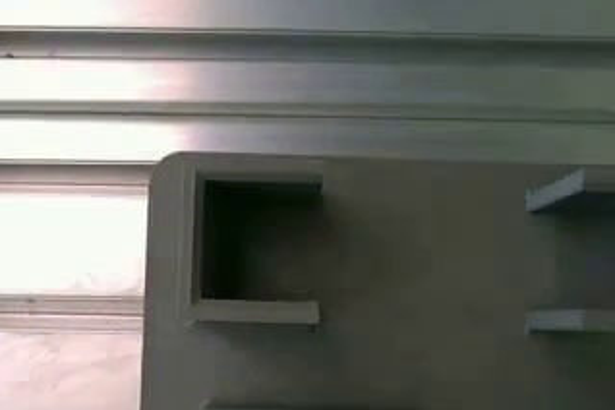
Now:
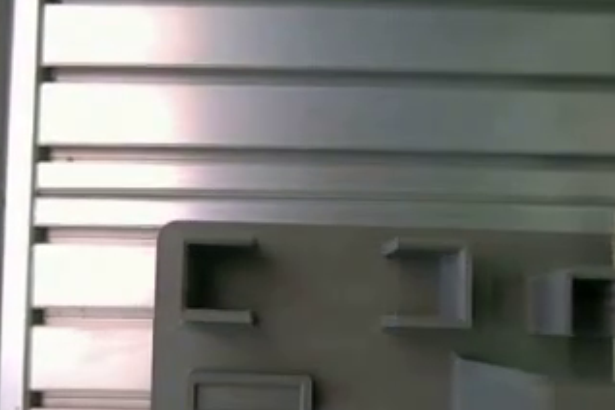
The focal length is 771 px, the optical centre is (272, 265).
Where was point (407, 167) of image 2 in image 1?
[562, 67]
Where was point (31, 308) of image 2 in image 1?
out of view
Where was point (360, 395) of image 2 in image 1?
out of view
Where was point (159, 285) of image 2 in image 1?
[154, 256]
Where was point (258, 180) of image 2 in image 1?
[317, 88]
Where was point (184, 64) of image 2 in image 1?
out of view
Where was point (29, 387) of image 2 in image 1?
out of view
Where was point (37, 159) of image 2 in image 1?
out of view
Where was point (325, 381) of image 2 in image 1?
out of view
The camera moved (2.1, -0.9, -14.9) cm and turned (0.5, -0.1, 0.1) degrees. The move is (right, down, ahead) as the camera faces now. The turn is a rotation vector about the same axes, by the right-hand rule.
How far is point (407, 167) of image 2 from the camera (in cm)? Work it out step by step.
In image 1: (562, 67)
Lens distortion: small
Without the rotation = (562, 67) rotated by (-0.5, 0.1, -0.1) degrees = (563, 74)
Disparity in x = 563 - 407 = 156 px
Pixels from centre = 563 - 272 = 291 px
Depth = (focal length * move right - pixels from centre * move ahead) / disparity = (771 * 2.1 - 291 * (-14.9)) / 156 = (1619.1 - (-4335.9)) / 156 = 5955 / 156 = 38.2 cm
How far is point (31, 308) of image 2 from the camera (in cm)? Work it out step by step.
In image 1: out of view, so can't triangulate
Estimated depth: about 37.4 cm
